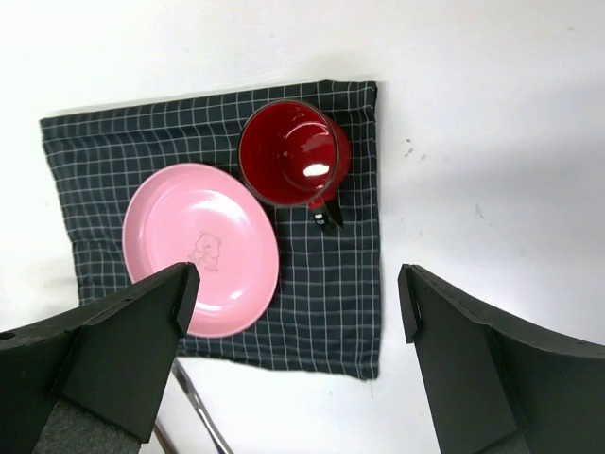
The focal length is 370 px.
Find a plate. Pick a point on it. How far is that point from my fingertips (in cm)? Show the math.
Where the fingertips would meet: at (296, 271), depth ~ 14.9 cm
Plate: at (192, 213), depth ~ 43.0 cm
Ahead = object depth - fingertip depth = 43.0 - 14.9 = 28.1 cm
Right of the fingertips ~ -13.2 cm
Down from the fingertips ~ -3.2 cm
Straight-line distance = sqrt(ahead**2 + right**2 + down**2) = sqrt(28.1**2 + (-13.2)**2 + (-3.2)**2) = 31.2 cm
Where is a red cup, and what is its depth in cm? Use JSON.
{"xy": [295, 151], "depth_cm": 38.0}
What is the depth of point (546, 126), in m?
0.326
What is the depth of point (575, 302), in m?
0.342
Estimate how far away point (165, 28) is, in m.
0.405
